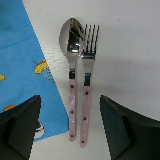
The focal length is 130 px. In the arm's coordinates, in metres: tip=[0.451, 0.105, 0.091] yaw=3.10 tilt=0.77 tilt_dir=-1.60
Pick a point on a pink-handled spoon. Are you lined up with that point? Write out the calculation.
Pink-handled spoon: at (72, 80)
Where the gripper would land if lowered vertically: (70, 87)
Gap right in the image ≈ 0.002 m
Gap up in the image ≈ 0.012 m
Image right, in the arm's axes = (cos(yaw), sin(yaw)) = (cos(3.10), sin(3.10)) = (-0.999, 0.042)
Image up, in the arm's axes = (-sin(yaw), cos(yaw)) = (-0.042, -0.999)
Move = gap right · image right + gap up · image up = 0.002 · (-0.999, 0.042) + 0.012 · (-0.042, -0.999) = (-0.003, -0.012) m
New position = tip + move = (0.451, 0.105) + (-0.003, -0.012) = (0.448, 0.093) m
Distance to move = √((-0.003)² + (-0.012)²) = 0.012 m
Lined up (within 0.02 m)? 0.012 < 0.02, so yes
